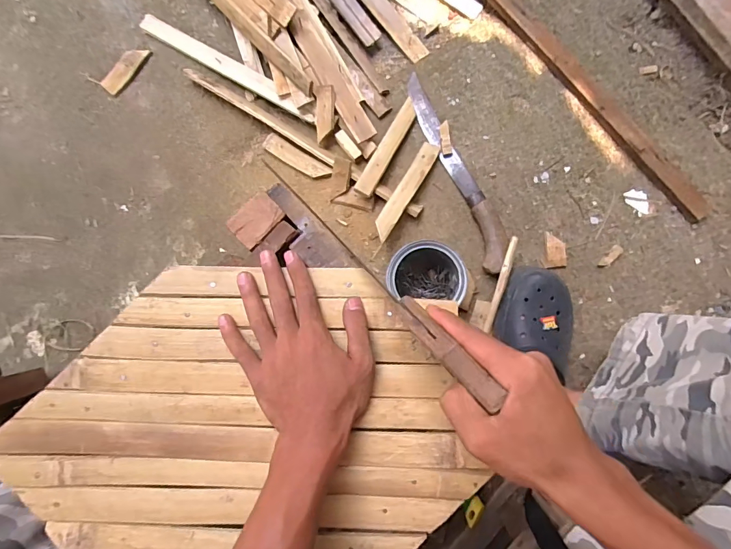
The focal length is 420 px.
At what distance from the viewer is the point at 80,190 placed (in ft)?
2.409

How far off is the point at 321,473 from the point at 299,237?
0.215m

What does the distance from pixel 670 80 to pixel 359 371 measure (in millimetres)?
748

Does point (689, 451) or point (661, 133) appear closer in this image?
point (689, 451)

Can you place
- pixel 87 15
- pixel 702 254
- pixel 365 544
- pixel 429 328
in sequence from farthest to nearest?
pixel 87 15
pixel 702 254
pixel 365 544
pixel 429 328

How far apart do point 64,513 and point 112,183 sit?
1.764 ft

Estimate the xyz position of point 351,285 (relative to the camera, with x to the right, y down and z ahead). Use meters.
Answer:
(-0.013, 0.010, 0.402)

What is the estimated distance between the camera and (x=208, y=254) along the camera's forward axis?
2.337 ft

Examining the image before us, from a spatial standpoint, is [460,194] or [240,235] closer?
[240,235]

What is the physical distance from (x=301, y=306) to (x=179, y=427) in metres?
0.161

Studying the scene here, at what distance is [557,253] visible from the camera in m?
0.672

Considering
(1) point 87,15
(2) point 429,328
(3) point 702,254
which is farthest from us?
(1) point 87,15

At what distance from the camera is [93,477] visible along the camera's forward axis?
39.5 centimetres

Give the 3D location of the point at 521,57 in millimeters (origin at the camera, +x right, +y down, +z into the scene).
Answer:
(262, -365, 706)

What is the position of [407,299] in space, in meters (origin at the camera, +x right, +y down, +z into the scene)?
(0.034, 0.020, 0.343)

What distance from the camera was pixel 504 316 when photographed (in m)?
0.625

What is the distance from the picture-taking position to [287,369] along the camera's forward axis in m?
0.364

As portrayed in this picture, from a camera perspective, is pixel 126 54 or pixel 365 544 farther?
pixel 126 54

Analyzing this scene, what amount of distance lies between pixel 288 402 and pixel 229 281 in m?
0.132

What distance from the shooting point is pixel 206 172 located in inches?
28.47

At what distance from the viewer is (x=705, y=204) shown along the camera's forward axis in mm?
660

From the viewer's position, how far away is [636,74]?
27.48 inches

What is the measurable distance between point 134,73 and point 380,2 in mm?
447
